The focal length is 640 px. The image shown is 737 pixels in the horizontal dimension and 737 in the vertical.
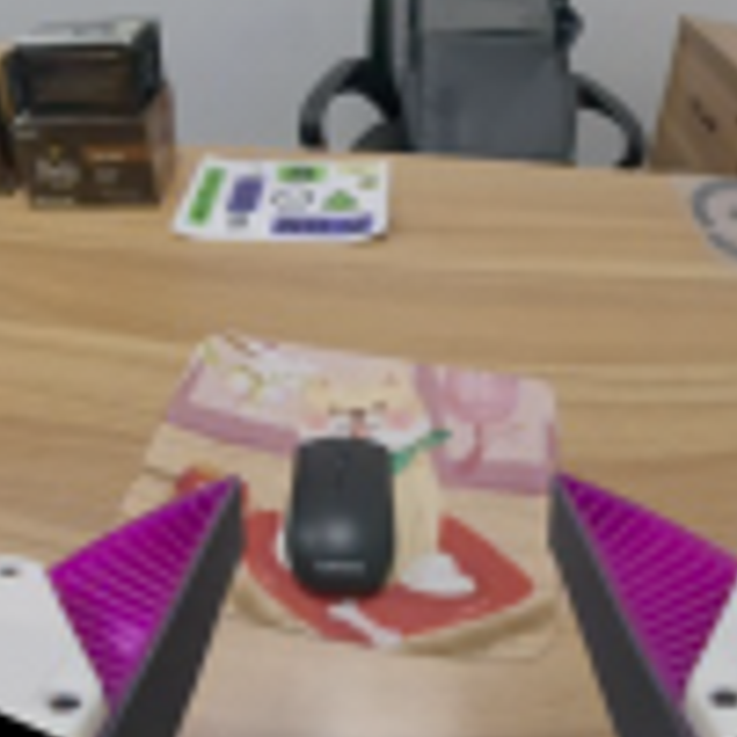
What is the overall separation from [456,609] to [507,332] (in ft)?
0.745

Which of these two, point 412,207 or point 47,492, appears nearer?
point 47,492

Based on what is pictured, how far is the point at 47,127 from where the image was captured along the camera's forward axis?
1.684ft

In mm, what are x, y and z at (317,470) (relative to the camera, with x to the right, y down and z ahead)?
(-30, 60, 368)

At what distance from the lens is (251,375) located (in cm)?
44.6

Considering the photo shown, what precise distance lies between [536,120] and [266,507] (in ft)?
3.097

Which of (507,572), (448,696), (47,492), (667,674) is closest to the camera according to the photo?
(667,674)

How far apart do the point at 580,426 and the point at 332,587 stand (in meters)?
0.203

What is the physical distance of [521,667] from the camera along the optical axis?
1.030ft

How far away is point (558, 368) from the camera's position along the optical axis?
0.459 meters

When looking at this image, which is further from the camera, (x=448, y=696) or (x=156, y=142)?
(x=156, y=142)

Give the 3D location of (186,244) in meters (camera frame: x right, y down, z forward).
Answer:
(-0.164, -0.106, 0.547)

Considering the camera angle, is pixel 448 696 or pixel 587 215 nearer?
pixel 448 696

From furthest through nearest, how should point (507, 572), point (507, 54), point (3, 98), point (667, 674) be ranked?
point (507, 54) > point (3, 98) > point (507, 572) > point (667, 674)

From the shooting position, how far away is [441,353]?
46.8 cm

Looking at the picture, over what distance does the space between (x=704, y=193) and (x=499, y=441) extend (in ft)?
1.410

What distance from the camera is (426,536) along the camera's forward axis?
14.43 inches

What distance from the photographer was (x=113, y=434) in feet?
1.341

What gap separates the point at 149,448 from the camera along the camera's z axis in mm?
400

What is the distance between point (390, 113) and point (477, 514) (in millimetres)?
1068

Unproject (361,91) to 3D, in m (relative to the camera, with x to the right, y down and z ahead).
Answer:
(-0.019, -0.561, 1.216)

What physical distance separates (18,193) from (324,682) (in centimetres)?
56.9

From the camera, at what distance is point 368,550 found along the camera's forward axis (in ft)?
1.085
